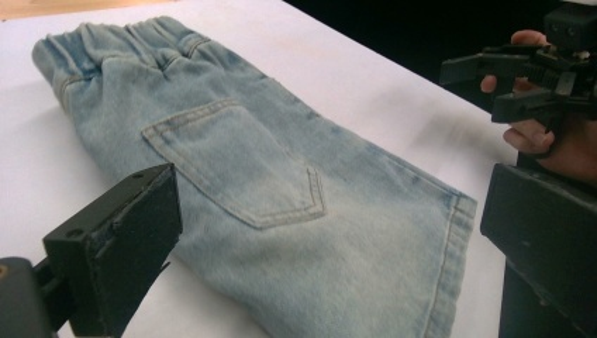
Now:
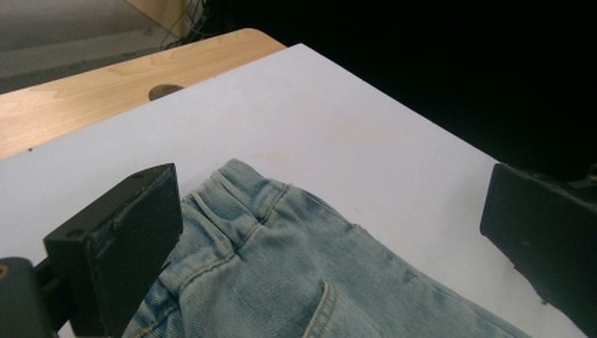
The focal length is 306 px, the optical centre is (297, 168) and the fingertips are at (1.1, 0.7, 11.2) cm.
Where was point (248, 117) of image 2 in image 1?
[201, 28]
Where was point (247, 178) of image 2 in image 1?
[175, 26]
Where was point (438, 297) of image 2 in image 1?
[335, 130]
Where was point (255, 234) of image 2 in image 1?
[177, 60]
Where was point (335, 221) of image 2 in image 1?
[252, 72]
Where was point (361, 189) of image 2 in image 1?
[292, 79]
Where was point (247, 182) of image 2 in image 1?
[175, 29]
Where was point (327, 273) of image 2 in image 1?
[239, 103]
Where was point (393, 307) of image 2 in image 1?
[294, 133]
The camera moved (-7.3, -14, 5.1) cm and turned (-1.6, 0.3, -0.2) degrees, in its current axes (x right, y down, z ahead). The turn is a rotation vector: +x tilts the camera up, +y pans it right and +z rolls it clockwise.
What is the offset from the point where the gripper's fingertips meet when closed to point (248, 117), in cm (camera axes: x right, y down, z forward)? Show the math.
Match in image 1: (201, 28)
Lens distortion: small
Corrected for the turn = (201, 28) rotated by (1.6, -0.3, 0.2) degrees = (198, 17)
Parallax in y = 17 - 117 = -100 px
Pixels from centre = 17 - 168 = -151 px
Depth = (focal length * move down - pixels from centre * move ahead) / parallax = (306 * (-14) - (-151) * 5.1) / (-100) = (-4284 - (-770.1)) / (-100) = -3513.9 / (-100) = 35.1 cm
Right of the camera = (x - centre x) * depth / focal length = (248 - 297) * 35.1 / 306 = -5.6 cm
Down from the camera = (y - centre y) * depth / focal length = (117 - 168) * 35.1 / 306 = -5.9 cm
From the fingertips = (right, down, depth) - fingertips = (-5.6, -5.9, 35.1) - (1.1, 0.7, 11.2) = (-6.7, -6.6, 23.9) cm
Between the fingers? no
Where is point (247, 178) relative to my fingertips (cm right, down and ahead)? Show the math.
Match in image 1: (175, 26)
Lens distortion: small
Corrected for the turn = (175, 26) rotated by (1.6, -0.3, 0.2) degrees = (172, 15)
Parallax in y = 15 - 178 = -163 px
Pixels from centre = 15 - 168 = -153 px
Depth = (focal length * move down - pixels from centre * move ahead) / parallax = (306 * (-14) - (-153) * 5.1) / (-163) = (-4284 - (-780.3)) / (-163) = -3503.7 / (-163) = 21.5 cm
Right of the camera = (x - centre x) * depth / focal length = (247 - 297) * 21.5 / 306 = -3.5 cm
Down from the camera = (y - centre y) * depth / focal length = (178 - 168) * 21.5 / 306 = 0.7 cm
From the fingertips = (right, down, depth) - fingertips = (-3.5, 0.7, 21.5) - (1.1, 0.7, 11.2) = (-4.6, 0.0, 10.3) cm
Between the fingers? no
